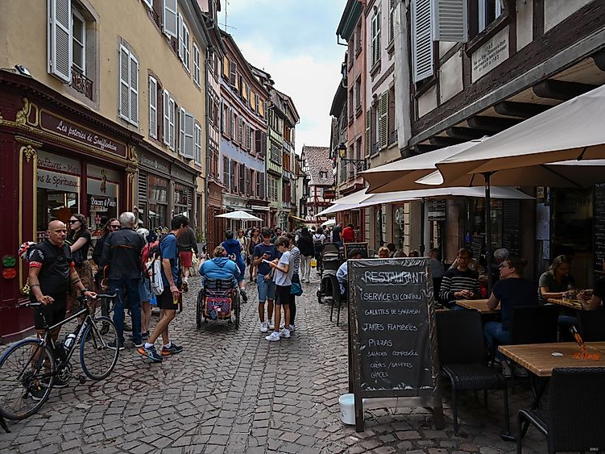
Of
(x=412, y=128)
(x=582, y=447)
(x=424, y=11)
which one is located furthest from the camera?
(x=412, y=128)

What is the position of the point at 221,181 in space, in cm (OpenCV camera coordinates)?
(-457, -254, 2887)

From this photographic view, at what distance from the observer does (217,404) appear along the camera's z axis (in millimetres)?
5146

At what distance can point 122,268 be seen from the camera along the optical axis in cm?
713

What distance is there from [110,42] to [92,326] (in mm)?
8411

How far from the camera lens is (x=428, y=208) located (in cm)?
1494

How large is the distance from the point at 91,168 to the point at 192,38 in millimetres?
12211

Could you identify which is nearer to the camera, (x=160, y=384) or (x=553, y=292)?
(x=160, y=384)

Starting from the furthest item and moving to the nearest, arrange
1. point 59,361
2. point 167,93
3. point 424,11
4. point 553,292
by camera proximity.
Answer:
1. point 167,93
2. point 424,11
3. point 553,292
4. point 59,361

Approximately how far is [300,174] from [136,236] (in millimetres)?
66905

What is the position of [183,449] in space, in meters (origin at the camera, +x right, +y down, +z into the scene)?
(-0.96, 1.78, 4.12)

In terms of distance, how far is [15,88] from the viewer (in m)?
7.49

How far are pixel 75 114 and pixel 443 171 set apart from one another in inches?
296

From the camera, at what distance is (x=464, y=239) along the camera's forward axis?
13595 millimetres

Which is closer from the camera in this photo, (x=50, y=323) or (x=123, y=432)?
(x=123, y=432)

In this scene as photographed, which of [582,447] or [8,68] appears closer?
[582,447]

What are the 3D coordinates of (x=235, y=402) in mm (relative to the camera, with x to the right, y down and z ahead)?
(-677, 1778, 5200)

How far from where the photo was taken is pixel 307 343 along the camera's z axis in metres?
7.83

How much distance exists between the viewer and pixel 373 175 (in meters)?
6.94

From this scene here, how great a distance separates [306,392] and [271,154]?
39890mm

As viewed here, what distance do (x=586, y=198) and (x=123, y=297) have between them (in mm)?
7592

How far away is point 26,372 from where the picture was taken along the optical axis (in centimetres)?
485

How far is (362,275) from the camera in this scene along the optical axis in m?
4.59
